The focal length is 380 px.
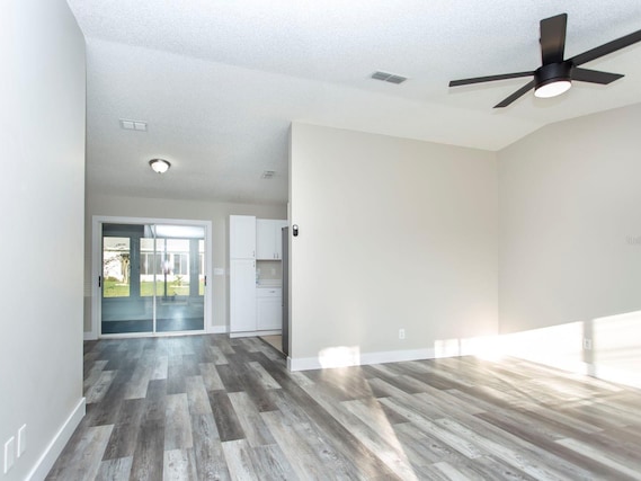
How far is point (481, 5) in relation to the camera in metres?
2.68

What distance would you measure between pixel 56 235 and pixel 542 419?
12.5 feet

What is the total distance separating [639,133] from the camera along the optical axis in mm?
3977

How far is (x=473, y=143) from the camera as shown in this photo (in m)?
5.41

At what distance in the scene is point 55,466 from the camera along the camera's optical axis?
2.22 metres

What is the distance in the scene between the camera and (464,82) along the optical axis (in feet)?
9.52

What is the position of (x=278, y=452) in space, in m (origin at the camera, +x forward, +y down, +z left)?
(2.47, 1.40, 0.28)

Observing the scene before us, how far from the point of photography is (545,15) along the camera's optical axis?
2.78 m

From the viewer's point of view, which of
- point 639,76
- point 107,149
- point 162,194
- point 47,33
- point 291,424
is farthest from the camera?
point 162,194

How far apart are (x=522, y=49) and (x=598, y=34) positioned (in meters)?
0.52

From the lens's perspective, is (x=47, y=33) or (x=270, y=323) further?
(x=270, y=323)

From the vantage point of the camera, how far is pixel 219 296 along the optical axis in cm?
699

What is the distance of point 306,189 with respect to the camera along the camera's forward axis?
4552 millimetres

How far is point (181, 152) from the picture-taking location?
16.7 feet

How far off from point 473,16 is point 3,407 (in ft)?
12.1

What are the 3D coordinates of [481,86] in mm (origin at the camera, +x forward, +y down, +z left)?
(3937, -1593, -1658)

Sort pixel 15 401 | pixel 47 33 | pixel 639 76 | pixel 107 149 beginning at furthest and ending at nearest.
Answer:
pixel 107 149 > pixel 639 76 > pixel 47 33 > pixel 15 401

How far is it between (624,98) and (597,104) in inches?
9.5

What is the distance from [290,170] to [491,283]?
10.9ft

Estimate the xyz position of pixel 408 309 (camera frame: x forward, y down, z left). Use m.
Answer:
(5.01, 0.91, -1.16)

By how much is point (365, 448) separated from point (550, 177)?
413 cm

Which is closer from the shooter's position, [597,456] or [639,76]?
[597,456]

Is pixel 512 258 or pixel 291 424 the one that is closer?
pixel 291 424
